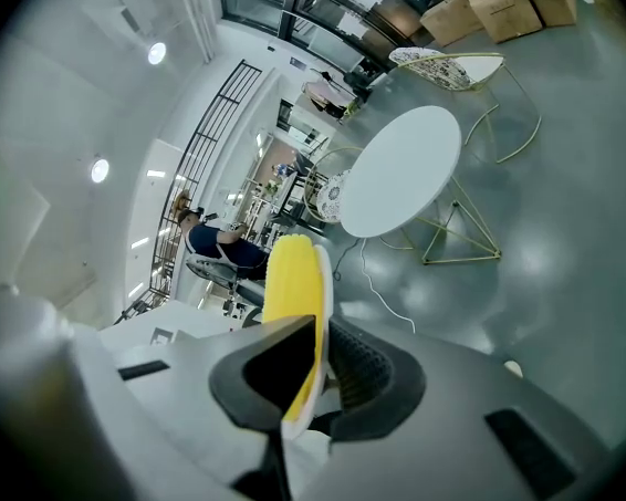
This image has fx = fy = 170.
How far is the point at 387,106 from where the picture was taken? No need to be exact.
The depth is 82 inches.
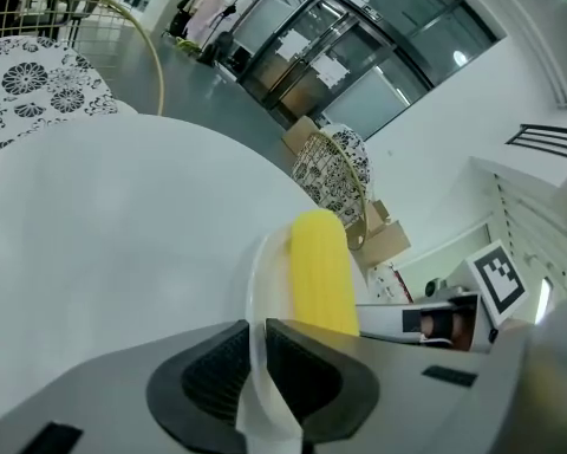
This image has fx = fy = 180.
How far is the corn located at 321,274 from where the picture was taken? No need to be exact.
The depth is 6 inches.
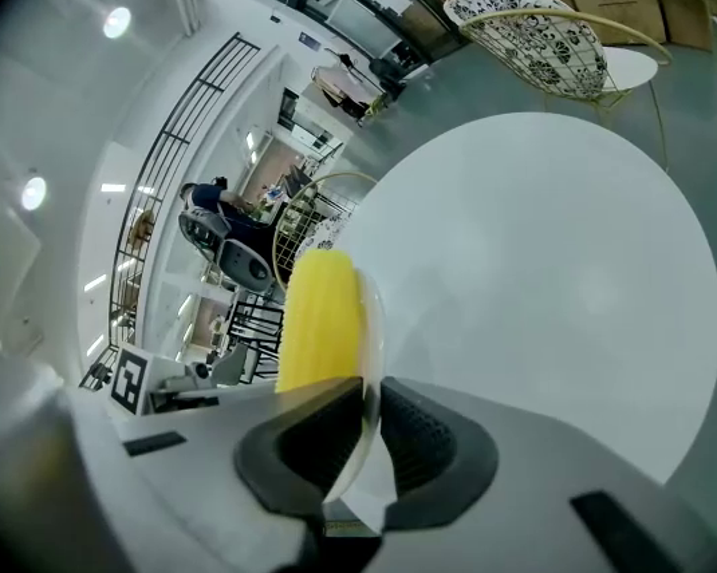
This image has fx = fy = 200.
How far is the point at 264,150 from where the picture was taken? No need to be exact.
The depth is 182 inches.
